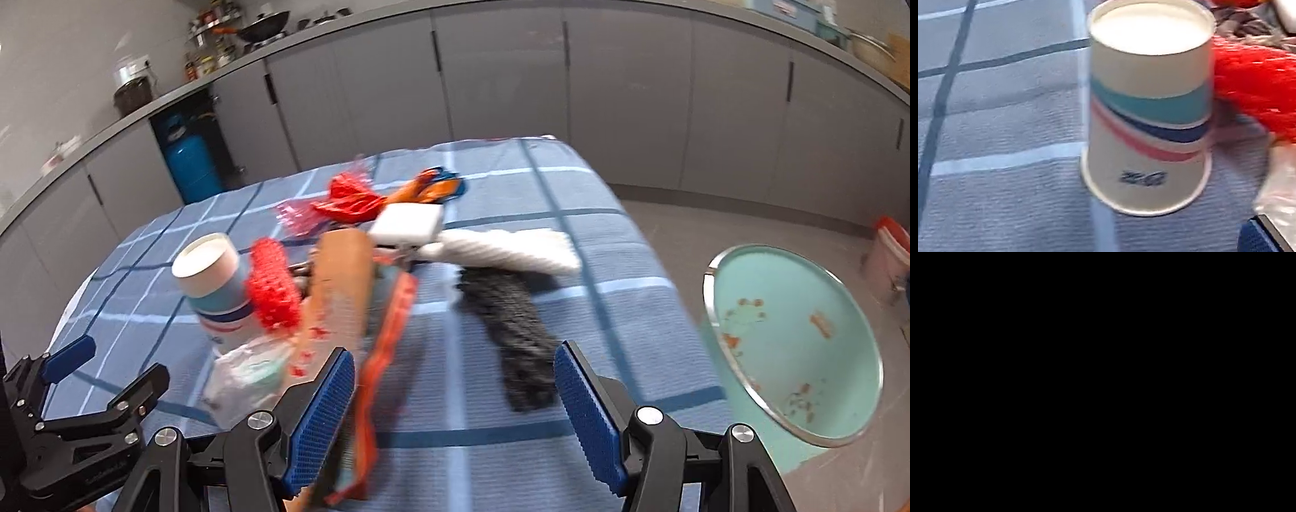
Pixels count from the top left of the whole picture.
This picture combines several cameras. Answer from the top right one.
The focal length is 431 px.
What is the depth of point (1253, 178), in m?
0.21
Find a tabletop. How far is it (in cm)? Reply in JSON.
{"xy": [958, 174], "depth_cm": 24.4}
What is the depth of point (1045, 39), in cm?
33.9
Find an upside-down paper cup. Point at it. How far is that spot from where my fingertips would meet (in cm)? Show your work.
Where the fingertips would meet: pixel (1069, 213), depth ≈ 13.1 cm
Upside-down paper cup: pixel (1150, 104), depth ≈ 16.7 cm
Ahead = object depth - fingertip depth = 16.7 - 13.1 = 3.6 cm
Right of the fingertips ≈ 3.2 cm
Down from the fingertips ≈ -3.4 cm
Distance = √(ahead² + right² + down²) = √(3.6² + 3.2² + (-3.4)²) = 5.9 cm
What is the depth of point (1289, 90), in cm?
17.1
